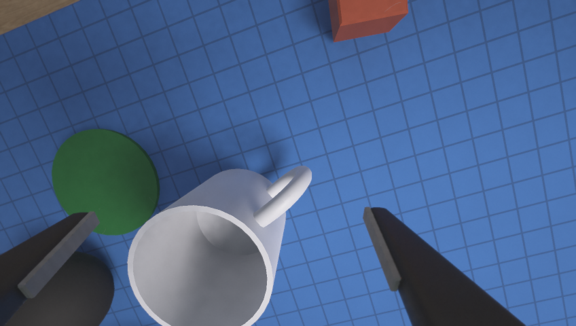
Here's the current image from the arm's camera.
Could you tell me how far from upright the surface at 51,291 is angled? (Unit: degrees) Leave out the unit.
33
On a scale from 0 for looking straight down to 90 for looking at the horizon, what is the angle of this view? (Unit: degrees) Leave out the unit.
12
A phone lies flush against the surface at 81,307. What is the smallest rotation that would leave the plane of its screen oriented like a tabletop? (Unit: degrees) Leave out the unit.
65
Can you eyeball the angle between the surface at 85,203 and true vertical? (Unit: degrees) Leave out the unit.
90
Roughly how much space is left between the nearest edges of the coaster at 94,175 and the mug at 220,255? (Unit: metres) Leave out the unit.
0.032
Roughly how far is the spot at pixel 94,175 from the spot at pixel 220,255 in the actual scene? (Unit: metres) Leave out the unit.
0.125
